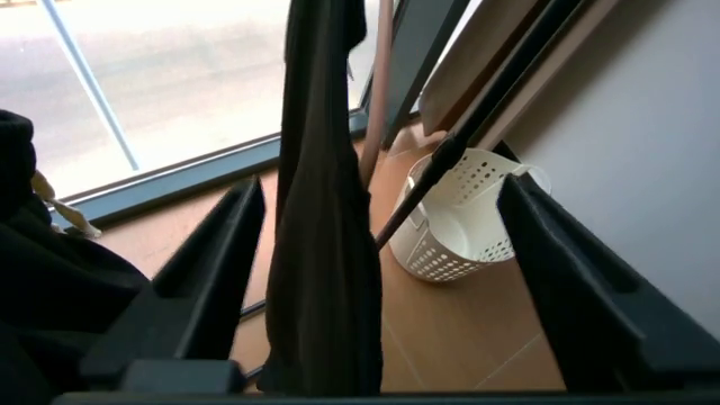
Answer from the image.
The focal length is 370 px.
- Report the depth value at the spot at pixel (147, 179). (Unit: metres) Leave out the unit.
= 1.168
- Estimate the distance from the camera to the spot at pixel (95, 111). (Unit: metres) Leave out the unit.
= 1.173
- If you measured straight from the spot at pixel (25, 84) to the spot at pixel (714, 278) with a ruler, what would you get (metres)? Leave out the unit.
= 2.107
